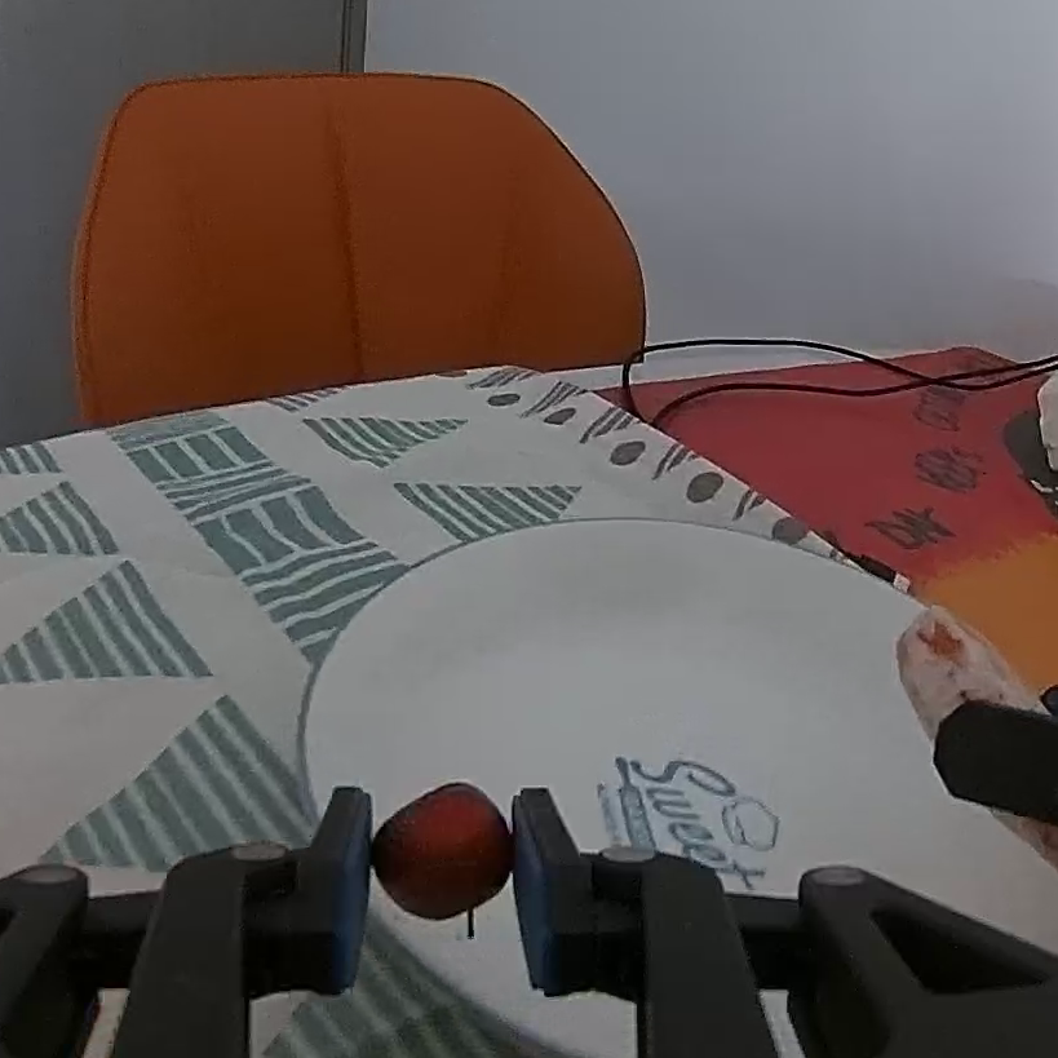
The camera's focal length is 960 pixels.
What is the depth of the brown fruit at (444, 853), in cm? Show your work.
Actual size ~ 2.0 cm
Opposite edges: (385, 888), (504, 820)
Apparent size = sqrt((504 - 385)**2 + (888 - 820)**2) = 137 px
Distance from the camera = focal length * actual size / apparent size = 960 * 2.0 / 137 = 14.0 cm
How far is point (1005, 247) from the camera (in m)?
0.717
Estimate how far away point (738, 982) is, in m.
0.075
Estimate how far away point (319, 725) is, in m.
0.225
